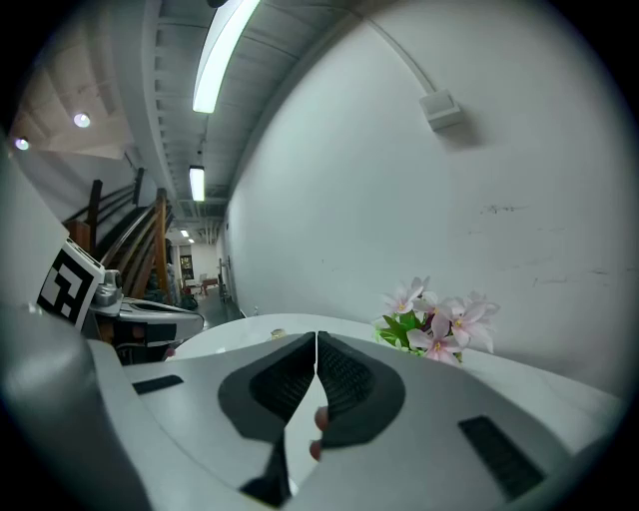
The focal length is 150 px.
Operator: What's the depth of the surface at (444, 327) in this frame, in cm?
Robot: 13.0 cm.
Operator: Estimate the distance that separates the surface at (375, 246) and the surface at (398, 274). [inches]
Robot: 4.3 in.
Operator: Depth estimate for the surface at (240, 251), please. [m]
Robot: 1.968 m.
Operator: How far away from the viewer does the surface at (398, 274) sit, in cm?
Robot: 38.9 cm.
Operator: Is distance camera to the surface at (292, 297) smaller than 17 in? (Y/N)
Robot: N.
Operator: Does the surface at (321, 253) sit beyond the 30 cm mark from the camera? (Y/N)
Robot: Y.
